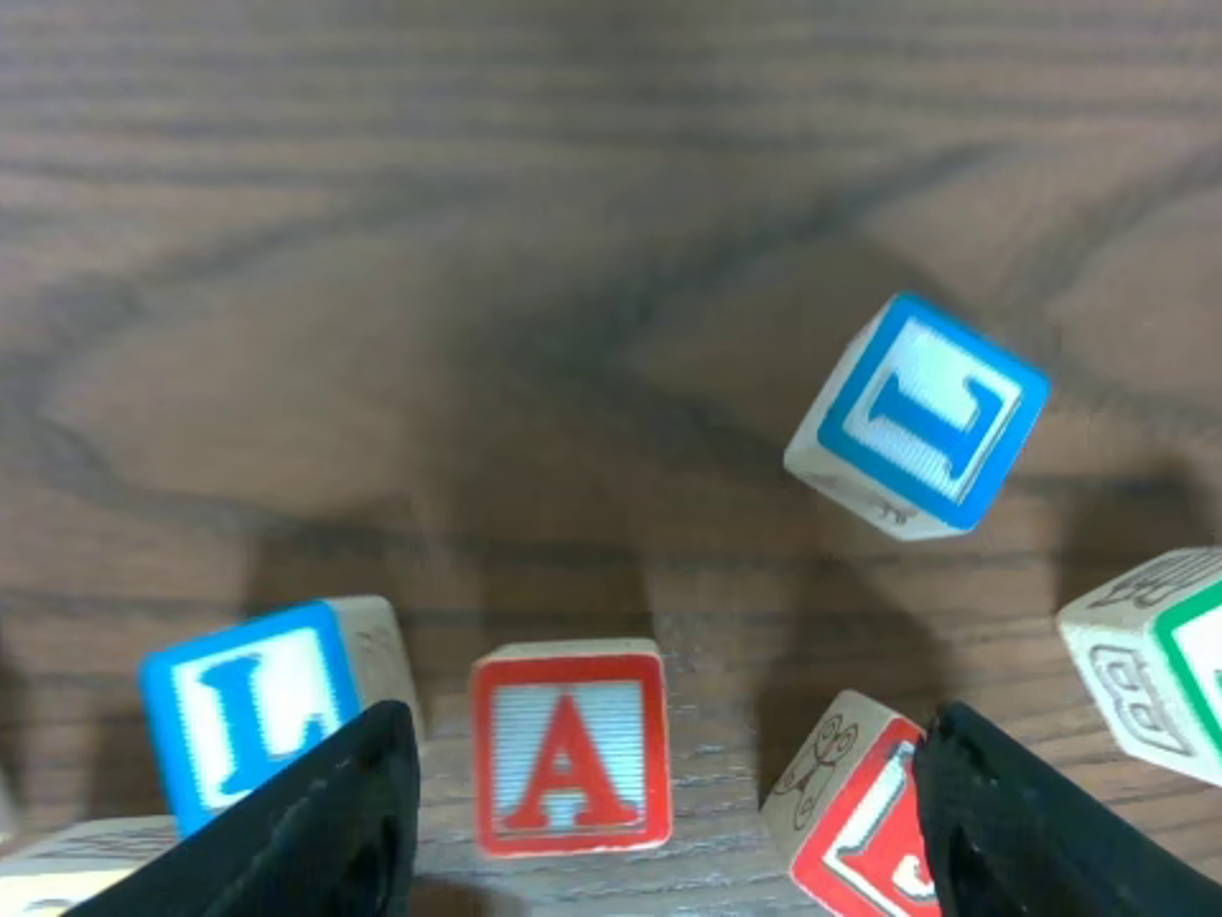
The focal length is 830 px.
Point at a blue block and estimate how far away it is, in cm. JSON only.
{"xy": [250, 691], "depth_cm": 12.4}
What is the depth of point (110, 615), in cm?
15.4
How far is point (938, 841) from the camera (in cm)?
8.4
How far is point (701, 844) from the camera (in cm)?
15.2
